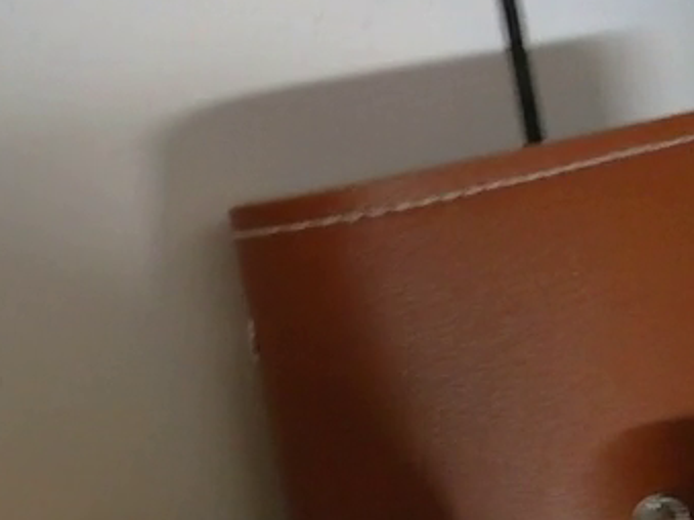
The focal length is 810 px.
- Is the surface at [37, 68] nearer to the camera than the surface at [369, 91], or the other way round?
= surface at [37, 68]
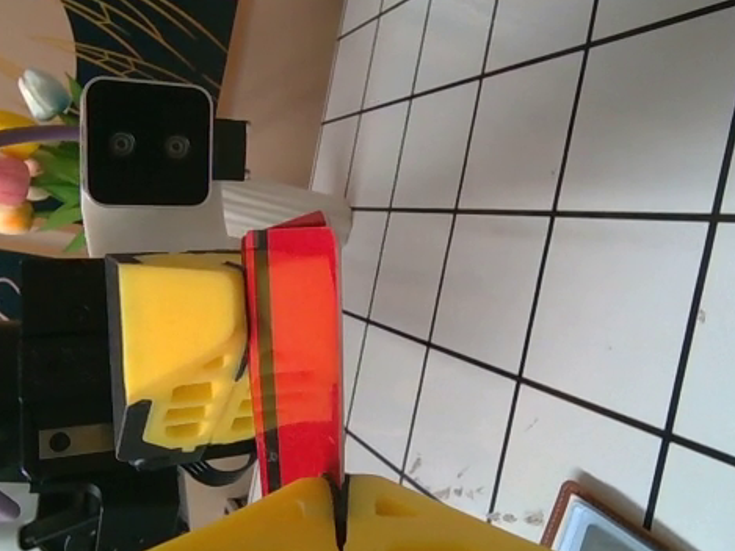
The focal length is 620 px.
- Is the surface at [243, 401] nearer to the camera than the surface at [679, 421], or the other way round?
= surface at [243, 401]
